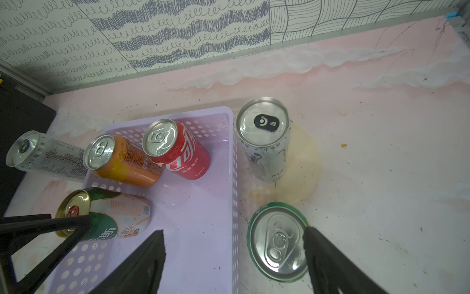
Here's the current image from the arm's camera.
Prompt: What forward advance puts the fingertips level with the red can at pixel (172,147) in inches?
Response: 5.1

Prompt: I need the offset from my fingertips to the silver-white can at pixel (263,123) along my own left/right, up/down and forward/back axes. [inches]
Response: right by 1.2, up by 1.2 and forward by 3.7

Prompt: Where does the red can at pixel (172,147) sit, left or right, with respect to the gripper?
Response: left

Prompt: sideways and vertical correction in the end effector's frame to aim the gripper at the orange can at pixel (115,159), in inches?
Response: left by 6.8 and down by 1.5

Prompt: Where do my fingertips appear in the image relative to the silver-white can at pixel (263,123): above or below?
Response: below

